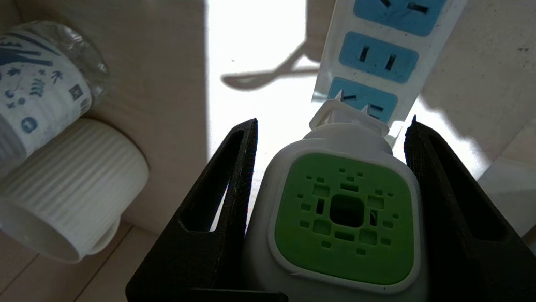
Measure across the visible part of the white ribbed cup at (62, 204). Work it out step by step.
True size ≈ 12.8 cm
Edge pixels: (16, 240), (137, 149)
Apparent size = √((137 − 16)² + (240 − 149)²) = 151 px
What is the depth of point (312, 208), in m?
0.082
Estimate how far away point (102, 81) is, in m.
0.256
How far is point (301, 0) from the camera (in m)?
0.180
